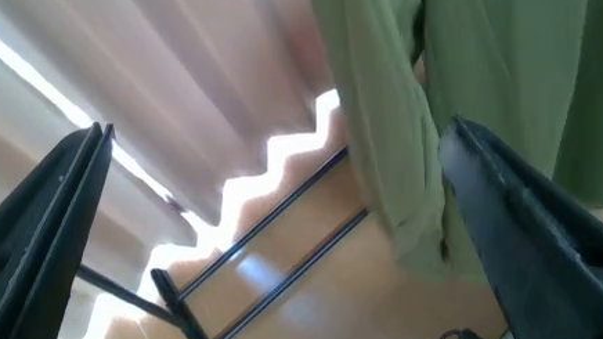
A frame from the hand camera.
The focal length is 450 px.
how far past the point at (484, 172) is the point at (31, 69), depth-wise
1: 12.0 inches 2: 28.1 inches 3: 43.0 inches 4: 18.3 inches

4: 18.3 inches

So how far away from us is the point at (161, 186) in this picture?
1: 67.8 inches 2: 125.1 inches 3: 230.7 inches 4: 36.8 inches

4: 36.8 inches

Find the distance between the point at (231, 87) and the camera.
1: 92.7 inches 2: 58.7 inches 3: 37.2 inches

3: 37.2 inches

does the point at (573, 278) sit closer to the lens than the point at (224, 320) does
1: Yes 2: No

1: Yes

